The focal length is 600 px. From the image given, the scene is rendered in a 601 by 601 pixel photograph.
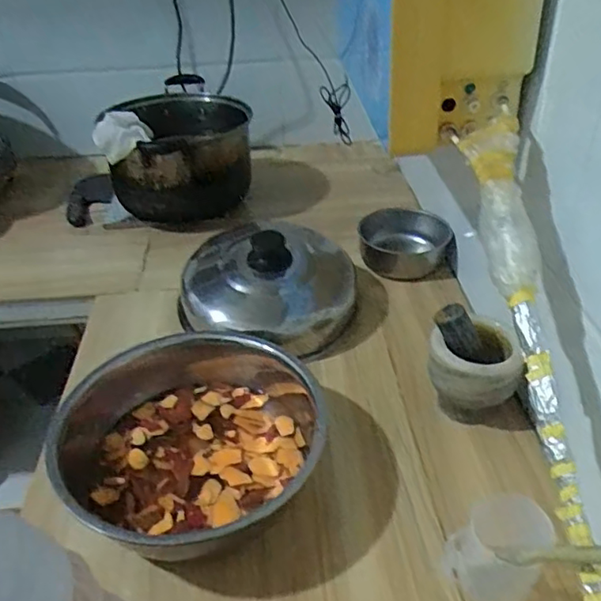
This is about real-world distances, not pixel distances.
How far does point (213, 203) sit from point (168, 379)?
431 mm

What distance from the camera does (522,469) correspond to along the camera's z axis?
2.315 ft

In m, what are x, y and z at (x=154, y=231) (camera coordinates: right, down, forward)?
(-0.264, -0.125, 1.089)

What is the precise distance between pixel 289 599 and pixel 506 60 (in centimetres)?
57.6

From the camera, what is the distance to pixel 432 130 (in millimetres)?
664

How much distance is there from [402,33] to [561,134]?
192 mm

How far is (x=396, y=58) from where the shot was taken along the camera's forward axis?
622mm

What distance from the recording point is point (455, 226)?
117.0cm

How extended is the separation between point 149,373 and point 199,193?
41.0 cm

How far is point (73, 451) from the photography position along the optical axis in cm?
68.7

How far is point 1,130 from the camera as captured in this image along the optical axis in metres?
1.34

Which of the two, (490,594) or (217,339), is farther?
(217,339)

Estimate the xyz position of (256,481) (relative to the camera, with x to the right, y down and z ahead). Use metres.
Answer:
(-0.046, 0.192, 0.638)

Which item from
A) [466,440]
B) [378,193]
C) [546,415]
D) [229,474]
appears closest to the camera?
[546,415]

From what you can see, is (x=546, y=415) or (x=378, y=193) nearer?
(x=546, y=415)

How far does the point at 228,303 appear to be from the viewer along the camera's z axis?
2.769 feet

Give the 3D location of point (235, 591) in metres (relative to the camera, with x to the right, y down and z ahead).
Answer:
(-0.062, 0.275, 0.570)

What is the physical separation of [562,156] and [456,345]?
22.6 cm

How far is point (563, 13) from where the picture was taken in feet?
1.91

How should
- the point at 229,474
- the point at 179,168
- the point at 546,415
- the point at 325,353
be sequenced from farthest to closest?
1. the point at 179,168
2. the point at 325,353
3. the point at 229,474
4. the point at 546,415

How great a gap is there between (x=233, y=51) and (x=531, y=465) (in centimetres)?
97.1

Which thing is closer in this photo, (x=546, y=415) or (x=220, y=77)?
(x=546, y=415)

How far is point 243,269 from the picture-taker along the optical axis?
866 mm
